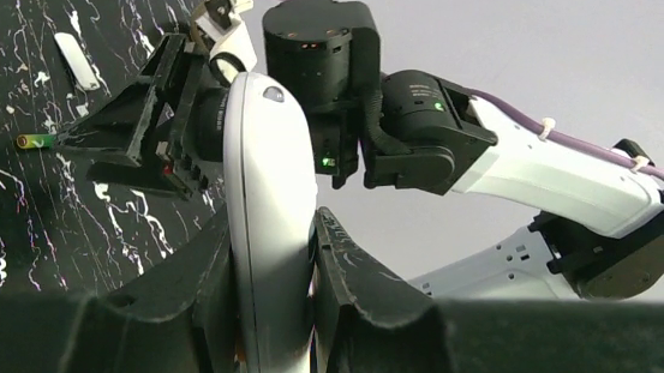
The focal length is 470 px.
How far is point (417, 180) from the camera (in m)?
0.316
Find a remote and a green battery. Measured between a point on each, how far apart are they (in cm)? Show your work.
Remote: at (268, 186), depth ≈ 9.7 cm
Green battery: at (37, 140), depth ≈ 36.9 cm
Difference in the image plane ≈ 19.1 cm
Depth difference = 36.9 - 9.7 = 27.2 cm
Distance = sqrt(difference in the image plane^2 + depth difference^2) = sqrt(19.1^2 + 27.2^2) = 33.2 cm
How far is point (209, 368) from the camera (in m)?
0.068
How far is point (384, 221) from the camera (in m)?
0.857
